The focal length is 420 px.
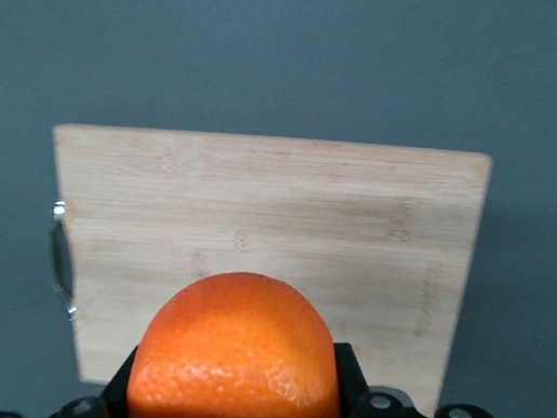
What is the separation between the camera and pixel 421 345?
0.35 metres

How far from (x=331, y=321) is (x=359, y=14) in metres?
0.24

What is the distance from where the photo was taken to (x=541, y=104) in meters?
0.30

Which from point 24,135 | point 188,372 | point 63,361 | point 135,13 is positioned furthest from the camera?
point 63,361

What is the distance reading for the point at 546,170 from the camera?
317 millimetres

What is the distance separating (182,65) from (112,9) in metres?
0.06

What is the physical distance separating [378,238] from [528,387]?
202 millimetres

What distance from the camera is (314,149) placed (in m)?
0.31

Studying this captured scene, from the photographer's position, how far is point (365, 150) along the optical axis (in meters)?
0.31

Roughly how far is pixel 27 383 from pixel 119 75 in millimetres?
320

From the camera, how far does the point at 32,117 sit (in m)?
0.33

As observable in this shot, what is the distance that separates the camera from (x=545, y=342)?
0.35 metres

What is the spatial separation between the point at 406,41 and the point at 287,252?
178 mm

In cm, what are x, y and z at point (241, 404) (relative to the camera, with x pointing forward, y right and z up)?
(10.7, -1.0, -5.1)

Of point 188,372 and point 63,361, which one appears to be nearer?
point 188,372

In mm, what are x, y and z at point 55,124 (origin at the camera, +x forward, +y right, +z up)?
(334, -180, 68)

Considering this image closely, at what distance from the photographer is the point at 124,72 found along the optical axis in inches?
12.58

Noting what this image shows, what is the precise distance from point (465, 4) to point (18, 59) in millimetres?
333

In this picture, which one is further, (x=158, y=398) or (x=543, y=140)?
(x=543, y=140)

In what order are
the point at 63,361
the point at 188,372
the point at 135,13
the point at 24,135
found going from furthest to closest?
the point at 63,361
the point at 24,135
the point at 135,13
the point at 188,372

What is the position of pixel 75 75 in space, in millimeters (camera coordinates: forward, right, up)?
(323, -158, 104)

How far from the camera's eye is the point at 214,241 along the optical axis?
33.8 cm

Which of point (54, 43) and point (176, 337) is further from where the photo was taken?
point (54, 43)
